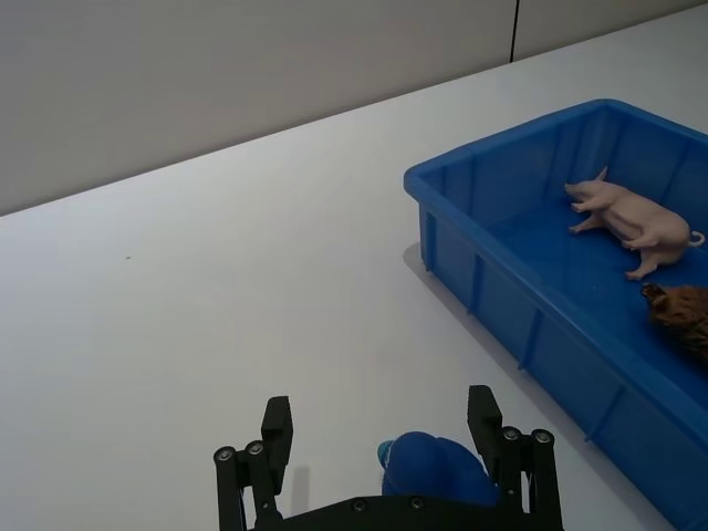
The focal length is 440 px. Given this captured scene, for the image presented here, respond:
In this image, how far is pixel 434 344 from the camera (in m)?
0.26

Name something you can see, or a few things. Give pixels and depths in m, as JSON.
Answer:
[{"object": "rounded blue doll", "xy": [433, 470], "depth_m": 0.157}]

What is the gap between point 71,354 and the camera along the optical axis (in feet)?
0.88

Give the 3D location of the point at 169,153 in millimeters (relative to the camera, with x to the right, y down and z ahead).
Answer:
(-190, -108, 444)

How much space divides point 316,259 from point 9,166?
0.30 metres

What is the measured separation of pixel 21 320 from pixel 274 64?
316 millimetres

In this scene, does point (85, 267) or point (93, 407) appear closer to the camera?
point (93, 407)

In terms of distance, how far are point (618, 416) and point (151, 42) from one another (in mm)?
435

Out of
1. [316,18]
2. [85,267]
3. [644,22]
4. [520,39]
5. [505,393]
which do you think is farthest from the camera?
[644,22]

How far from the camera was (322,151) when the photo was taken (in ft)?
1.41

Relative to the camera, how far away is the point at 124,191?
15.90 inches

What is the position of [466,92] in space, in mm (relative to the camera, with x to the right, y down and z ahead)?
(128, -192, 503)

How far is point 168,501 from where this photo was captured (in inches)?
7.94

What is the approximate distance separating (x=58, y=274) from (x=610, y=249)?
39.8 centimetres

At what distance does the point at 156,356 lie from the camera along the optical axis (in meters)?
0.26

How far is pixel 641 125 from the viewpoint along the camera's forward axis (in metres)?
0.29

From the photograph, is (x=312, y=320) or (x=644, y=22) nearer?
(x=312, y=320)

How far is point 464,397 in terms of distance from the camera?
0.23 metres
